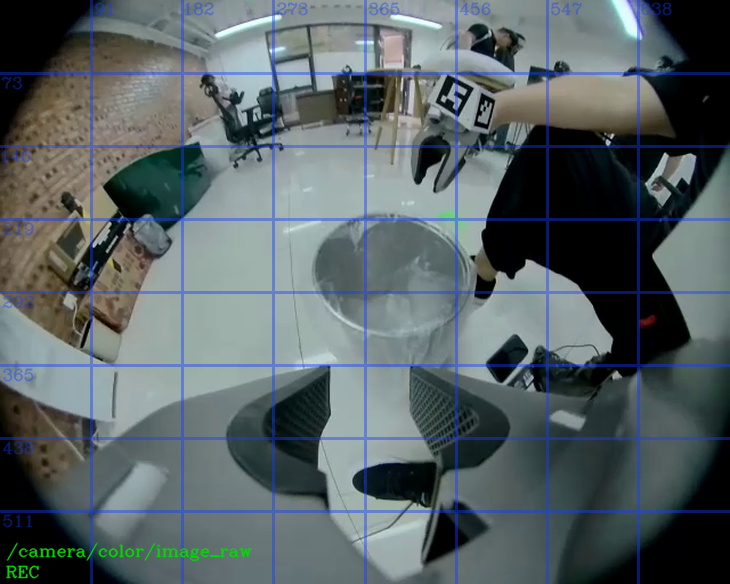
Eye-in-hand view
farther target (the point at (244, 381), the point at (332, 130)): the point at (332, 130)
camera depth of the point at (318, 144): 174.5 cm
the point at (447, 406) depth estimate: 6.1 cm
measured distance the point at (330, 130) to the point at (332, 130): 4.8 cm
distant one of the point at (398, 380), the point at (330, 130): the point at (330, 130)
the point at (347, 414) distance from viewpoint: 38.4 cm
